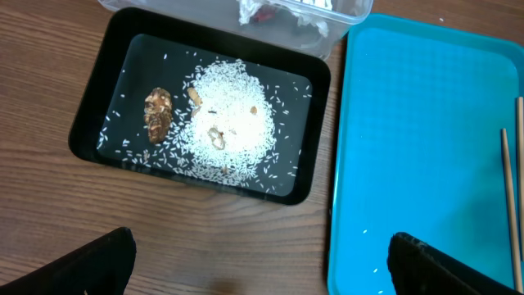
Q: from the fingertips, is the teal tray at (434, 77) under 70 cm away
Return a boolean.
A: true
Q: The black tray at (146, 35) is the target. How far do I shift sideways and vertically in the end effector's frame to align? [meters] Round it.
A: It's 0.15 m left and 0.05 m up in the gripper's frame.
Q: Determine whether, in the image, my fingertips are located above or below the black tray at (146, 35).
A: In the image, the fingertips are below the black tray at (146, 35).
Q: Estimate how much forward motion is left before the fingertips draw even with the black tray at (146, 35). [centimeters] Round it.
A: I'd say 30 cm.
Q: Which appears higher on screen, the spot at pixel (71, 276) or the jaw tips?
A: In the 2D image, the jaw tips appear higher than the spot at pixel (71, 276).
